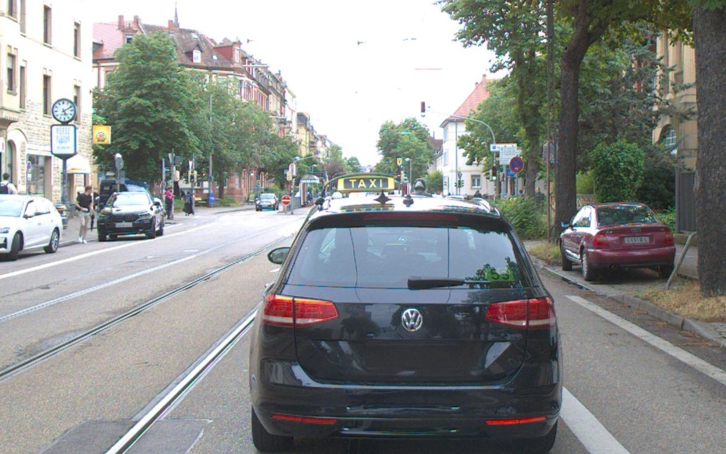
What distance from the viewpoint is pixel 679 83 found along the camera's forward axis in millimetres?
38743

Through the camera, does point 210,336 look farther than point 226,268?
No

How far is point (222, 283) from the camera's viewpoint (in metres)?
16.5

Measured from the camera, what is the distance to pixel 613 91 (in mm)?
39349

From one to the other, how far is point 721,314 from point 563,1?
1325 centimetres

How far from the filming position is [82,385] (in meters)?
7.85

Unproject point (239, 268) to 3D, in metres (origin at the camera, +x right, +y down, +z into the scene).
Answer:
(-2.52, 0.80, 20.01)

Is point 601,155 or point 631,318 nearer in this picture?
point 631,318

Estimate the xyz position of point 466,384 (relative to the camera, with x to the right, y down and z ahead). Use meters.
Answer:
(0.51, 0.73, 4.77)

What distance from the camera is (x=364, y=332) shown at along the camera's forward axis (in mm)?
4886

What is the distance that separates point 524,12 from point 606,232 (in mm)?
15251

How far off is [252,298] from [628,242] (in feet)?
24.4

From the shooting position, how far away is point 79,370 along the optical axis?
847 centimetres

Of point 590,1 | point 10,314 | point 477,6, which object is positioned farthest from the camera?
point 477,6

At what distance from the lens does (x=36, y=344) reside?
10.1m

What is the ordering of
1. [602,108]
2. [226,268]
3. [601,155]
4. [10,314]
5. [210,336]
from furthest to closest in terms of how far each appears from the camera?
[602,108], [601,155], [226,268], [10,314], [210,336]

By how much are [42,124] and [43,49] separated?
3.70m

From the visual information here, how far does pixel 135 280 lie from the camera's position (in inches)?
685

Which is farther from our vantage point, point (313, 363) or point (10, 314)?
point (10, 314)

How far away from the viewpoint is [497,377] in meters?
4.92

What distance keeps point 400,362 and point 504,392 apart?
55cm

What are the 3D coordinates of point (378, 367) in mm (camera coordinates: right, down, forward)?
(80, 662, 4845)

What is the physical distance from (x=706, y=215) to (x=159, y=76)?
220 feet
